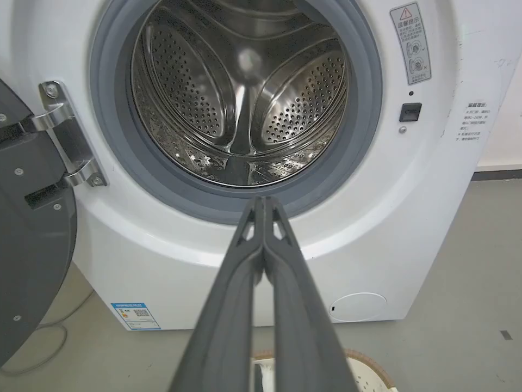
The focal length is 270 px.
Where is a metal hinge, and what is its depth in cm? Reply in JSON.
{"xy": [57, 118], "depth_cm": 29.5}
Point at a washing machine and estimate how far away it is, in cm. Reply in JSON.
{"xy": [125, 113], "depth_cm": 34.6}
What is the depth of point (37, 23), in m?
0.257
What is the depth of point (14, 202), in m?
0.282
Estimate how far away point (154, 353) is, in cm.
57.2
